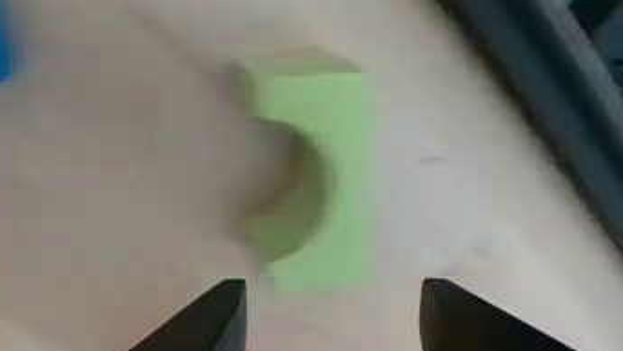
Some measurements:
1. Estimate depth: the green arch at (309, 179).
17.4 cm
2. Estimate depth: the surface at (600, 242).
23.2 cm
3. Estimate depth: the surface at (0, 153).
15.5 cm
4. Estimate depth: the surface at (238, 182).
17.9 cm
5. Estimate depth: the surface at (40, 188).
16.2 cm
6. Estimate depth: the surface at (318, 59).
16.5 cm
